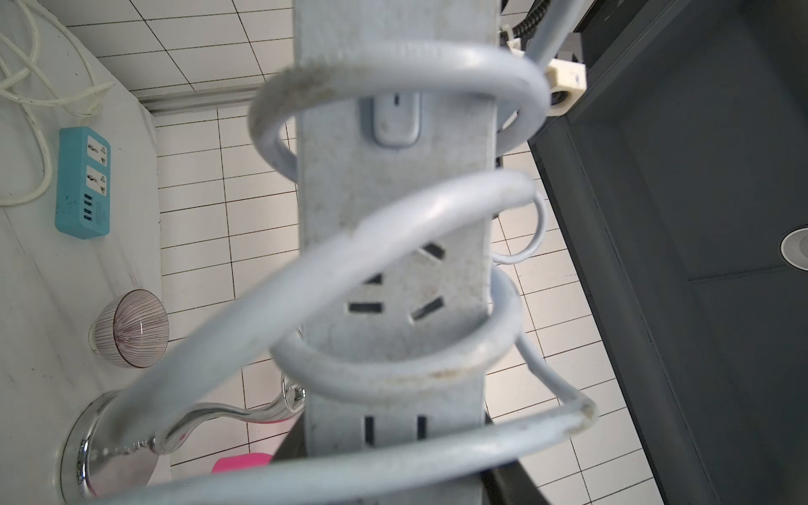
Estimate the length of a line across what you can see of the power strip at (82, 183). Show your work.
Physical size ~ 16.3 cm
Opposite edges: (82, 238), (84, 126)
Apparent size = sqrt((84 - 82)**2 + (238 - 126)**2) = 112 px
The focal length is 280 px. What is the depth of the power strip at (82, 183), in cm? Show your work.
Distance = focal length * physical size / apparent size = 280 * 16.3 / 112 = 40.8 cm
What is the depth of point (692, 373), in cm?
187.8
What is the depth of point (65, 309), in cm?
38.2
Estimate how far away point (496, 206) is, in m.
0.066
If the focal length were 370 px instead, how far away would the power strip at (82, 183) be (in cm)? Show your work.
Distance = focal length * physical size / apparent size = 370 * 16.3 / 112 = 53.8 cm
